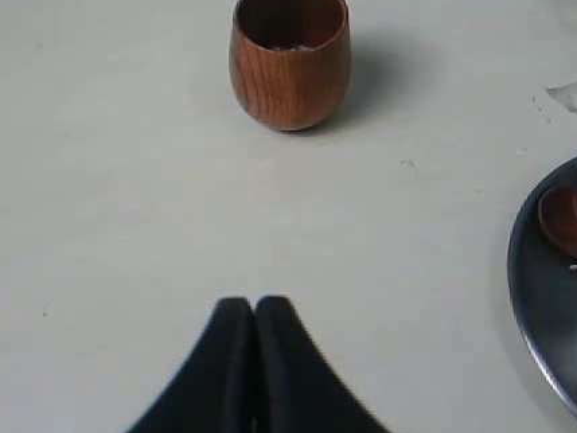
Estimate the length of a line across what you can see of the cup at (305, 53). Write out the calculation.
True size ≈ 6.9 cm
Opposite edges: (230, 53), (350, 53)
Size in the image = 350 - 230 = 120 px
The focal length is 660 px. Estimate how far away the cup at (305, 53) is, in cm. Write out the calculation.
Distance from the camera = focal length * true size / size in the image = 660 * 6.9 / 120 = 38.0 cm
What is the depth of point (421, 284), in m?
0.367
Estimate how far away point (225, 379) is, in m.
0.087
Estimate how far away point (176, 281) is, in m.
0.372
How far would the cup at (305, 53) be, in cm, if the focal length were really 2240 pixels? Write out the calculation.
Distance from the camera = focal length * true size / size in the image = 2240 * 6.9 / 120 = 128.8 cm
